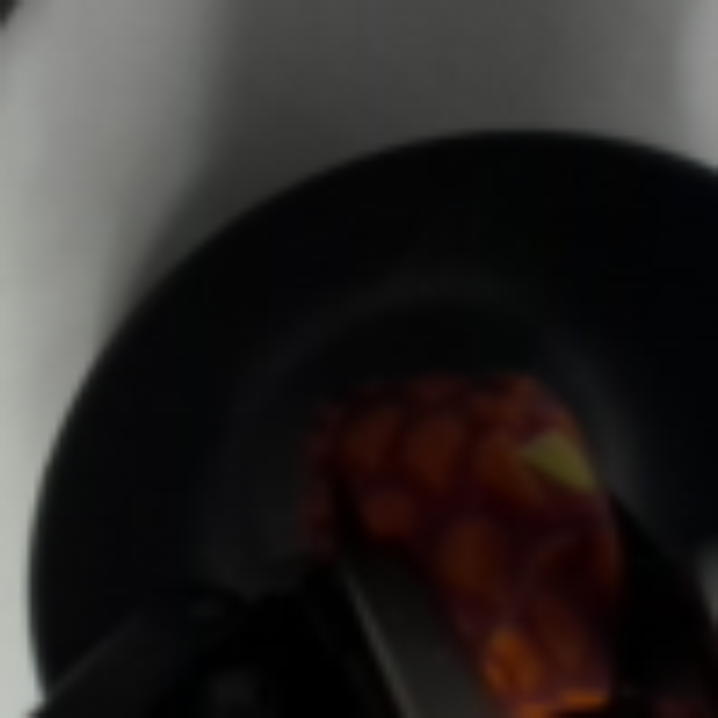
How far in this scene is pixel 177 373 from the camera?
17.4 centimetres

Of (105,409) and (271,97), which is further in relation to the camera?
(271,97)

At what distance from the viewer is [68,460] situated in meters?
0.147

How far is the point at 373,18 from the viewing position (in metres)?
0.195

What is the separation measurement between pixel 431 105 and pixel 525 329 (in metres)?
0.057

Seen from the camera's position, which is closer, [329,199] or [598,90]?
[329,199]

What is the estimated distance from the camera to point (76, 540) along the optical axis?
6.23 inches

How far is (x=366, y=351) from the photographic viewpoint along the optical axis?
0.207 metres

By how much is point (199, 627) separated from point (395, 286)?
0.119m

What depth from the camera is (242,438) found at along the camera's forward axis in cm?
20.5

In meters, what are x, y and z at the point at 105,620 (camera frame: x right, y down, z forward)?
(-0.050, 0.052, 0.168)

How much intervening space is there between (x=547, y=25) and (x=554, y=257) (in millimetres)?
52

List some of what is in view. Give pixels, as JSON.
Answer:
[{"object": "red ball", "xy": [504, 525]}]

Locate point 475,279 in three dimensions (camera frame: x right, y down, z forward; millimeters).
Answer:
(27, -18, 206)

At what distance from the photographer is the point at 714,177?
0.504 ft

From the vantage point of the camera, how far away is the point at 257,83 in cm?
19.5

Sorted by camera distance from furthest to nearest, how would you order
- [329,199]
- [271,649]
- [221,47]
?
[221,47]
[329,199]
[271,649]

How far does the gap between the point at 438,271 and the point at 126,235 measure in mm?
72
